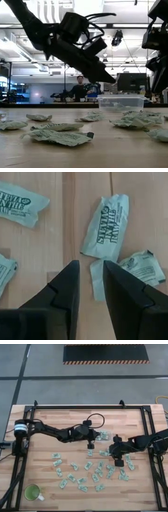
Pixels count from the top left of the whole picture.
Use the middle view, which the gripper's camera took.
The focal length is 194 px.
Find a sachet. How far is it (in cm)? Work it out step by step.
Position in the image: (106, 226)
Endpoints: (98, 258), (115, 194)
Size in the image = √((115 − 98)² + (258 − 194)²) = 66 px
Real size ≈ 5.8 cm
Distance = focal length × real size ÷ size in the image = 194 × 5.8 ÷ 66 = 17.0 cm
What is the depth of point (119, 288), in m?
0.083
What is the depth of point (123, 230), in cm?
16.2
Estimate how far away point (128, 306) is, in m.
0.073
